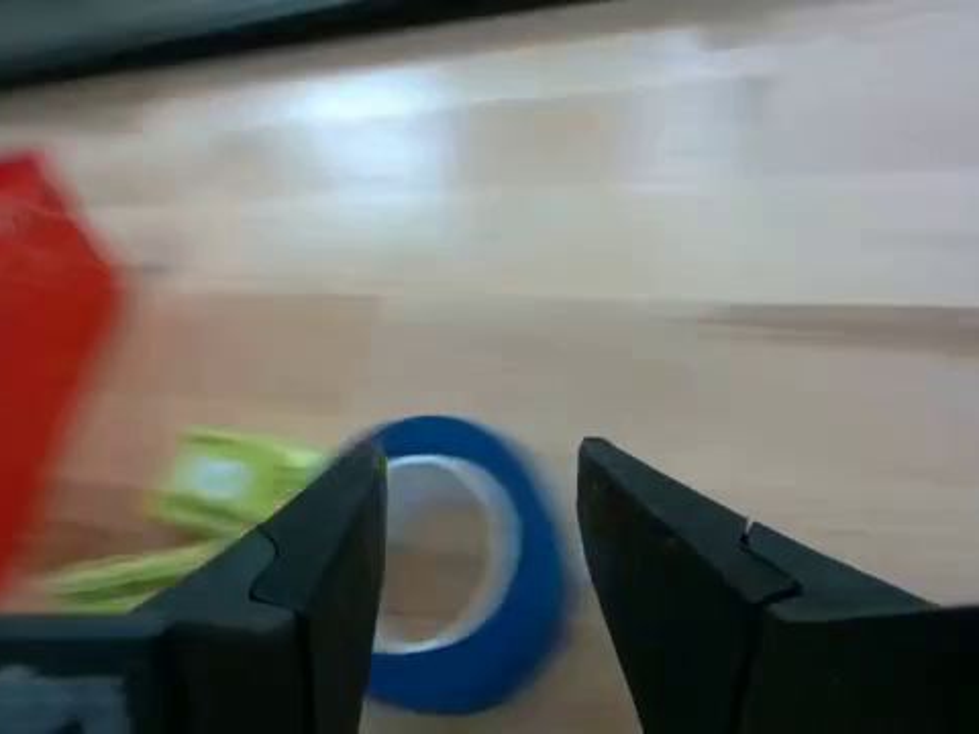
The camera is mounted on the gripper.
Along the gripper's axis, how far is the blue roll at pixel [447, 561] ahead of the jaws? [millimetres] Use a full sentence. The blue roll at pixel [447, 561] lies ahead of the gripper tips, along the gripper axis, by 38 millimetres.
how far left right up down to get on the blue roll at pixel [447, 561]
[millimetres] Use a full sentence. Aligning the claw with the blue roll at pixel [447, 561] in the end effector's frame takes 7 millimetres left and 46 millimetres down.
